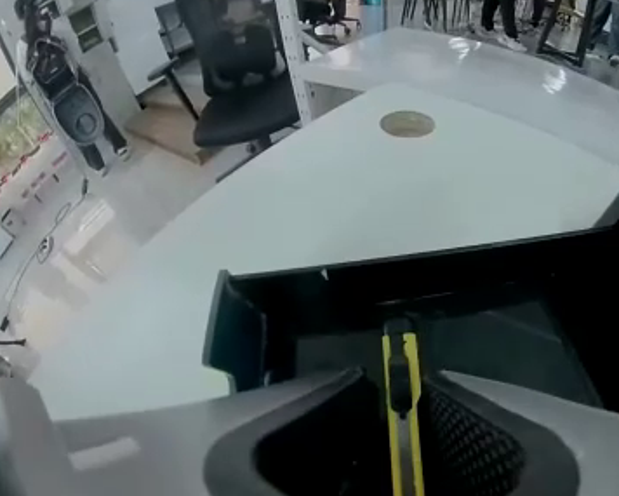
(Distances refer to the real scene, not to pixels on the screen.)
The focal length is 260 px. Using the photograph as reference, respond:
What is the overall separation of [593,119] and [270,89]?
1314mm

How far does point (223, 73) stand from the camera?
1239mm

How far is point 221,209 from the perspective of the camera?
0.239 m

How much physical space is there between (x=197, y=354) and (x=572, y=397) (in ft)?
0.749

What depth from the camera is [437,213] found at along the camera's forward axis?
0.178 metres

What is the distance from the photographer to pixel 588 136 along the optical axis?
31.9 centimetres

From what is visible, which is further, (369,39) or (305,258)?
(369,39)

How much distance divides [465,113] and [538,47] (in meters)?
2.712

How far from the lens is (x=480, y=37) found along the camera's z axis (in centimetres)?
176.8

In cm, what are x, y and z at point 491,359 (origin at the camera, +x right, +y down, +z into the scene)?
(9.6, 6.4, 11.5)

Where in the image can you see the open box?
[362,303]

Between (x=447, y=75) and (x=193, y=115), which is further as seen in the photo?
(x=193, y=115)

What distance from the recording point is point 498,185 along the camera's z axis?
178mm

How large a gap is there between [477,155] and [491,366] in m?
0.189

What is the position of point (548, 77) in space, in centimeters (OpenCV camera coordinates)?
(66.5, -52.8, 47.7)

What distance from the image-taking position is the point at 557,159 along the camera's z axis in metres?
0.175

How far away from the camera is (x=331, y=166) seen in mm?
237

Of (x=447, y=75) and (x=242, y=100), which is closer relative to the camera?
(x=447, y=75)

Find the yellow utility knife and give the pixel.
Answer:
(404, 453)
